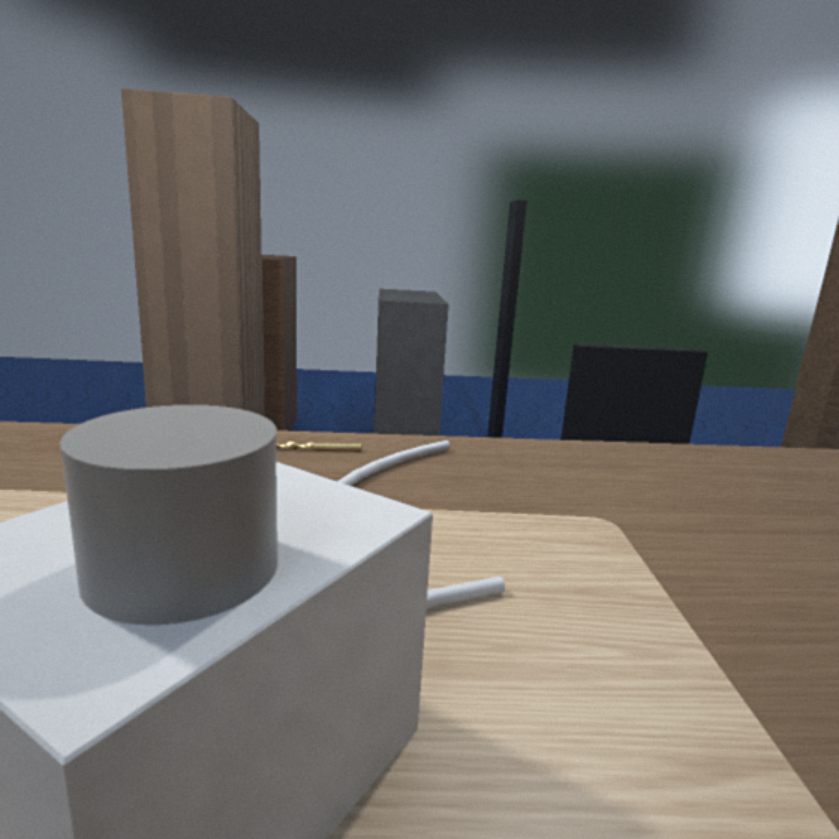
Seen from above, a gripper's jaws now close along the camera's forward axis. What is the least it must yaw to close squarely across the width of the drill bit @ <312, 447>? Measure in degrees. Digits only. 6
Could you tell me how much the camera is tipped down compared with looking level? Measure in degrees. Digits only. 17
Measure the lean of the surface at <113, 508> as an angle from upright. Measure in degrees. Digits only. 0
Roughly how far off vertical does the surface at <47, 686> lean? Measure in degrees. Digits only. 90
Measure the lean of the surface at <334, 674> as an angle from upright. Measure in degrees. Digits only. 0
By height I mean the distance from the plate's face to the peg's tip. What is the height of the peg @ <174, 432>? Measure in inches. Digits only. 1.1
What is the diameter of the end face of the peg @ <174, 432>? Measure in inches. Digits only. 1.4
